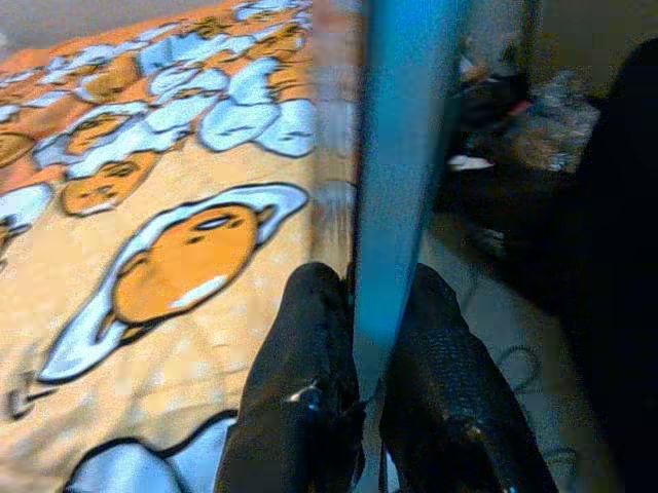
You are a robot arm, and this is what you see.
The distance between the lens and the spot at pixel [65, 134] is 0.687 metres.
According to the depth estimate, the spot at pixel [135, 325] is 0.327 metres from the camera.
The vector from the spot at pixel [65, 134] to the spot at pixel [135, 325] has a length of 0.522 metres.
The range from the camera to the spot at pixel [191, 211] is 0.415 metres.
